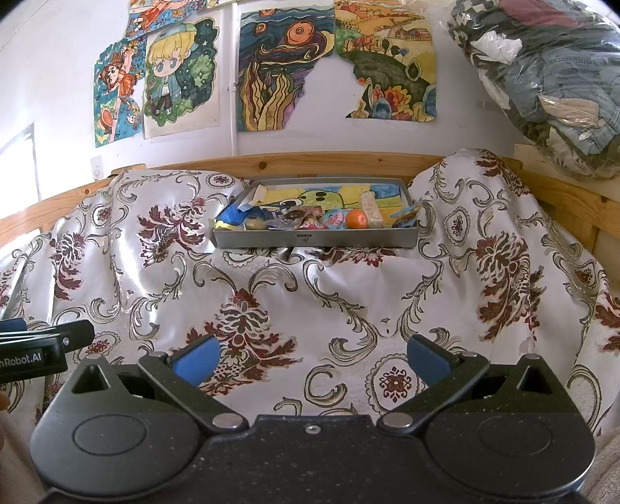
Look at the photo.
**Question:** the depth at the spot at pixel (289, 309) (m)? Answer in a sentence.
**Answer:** Along the camera's viewing axis, the spot at pixel (289, 309) is 0.39 m out.

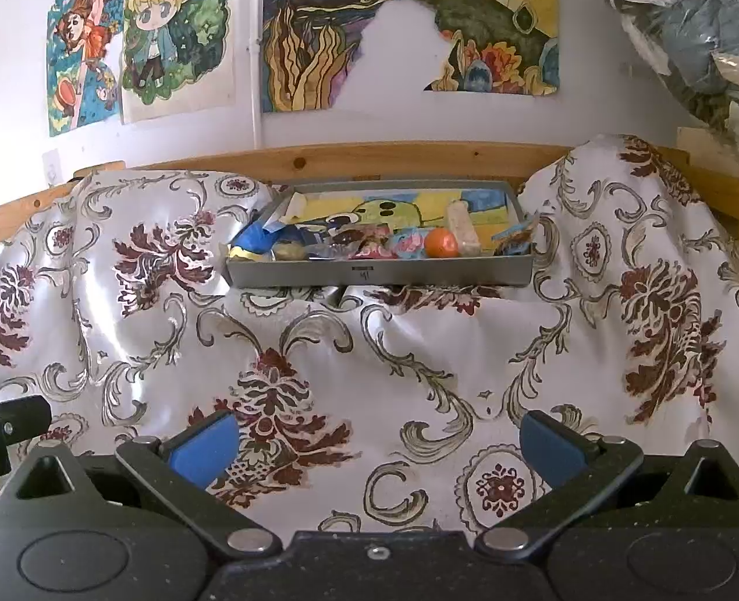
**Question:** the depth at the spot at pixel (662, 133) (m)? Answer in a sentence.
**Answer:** Along the camera's viewing axis, the spot at pixel (662, 133) is 0.64 m out.

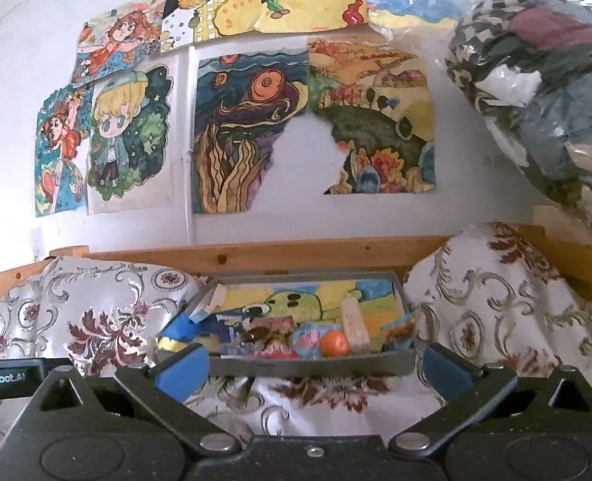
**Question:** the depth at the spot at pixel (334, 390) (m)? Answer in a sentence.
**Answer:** Along the camera's viewing axis, the spot at pixel (334, 390) is 0.33 m out.

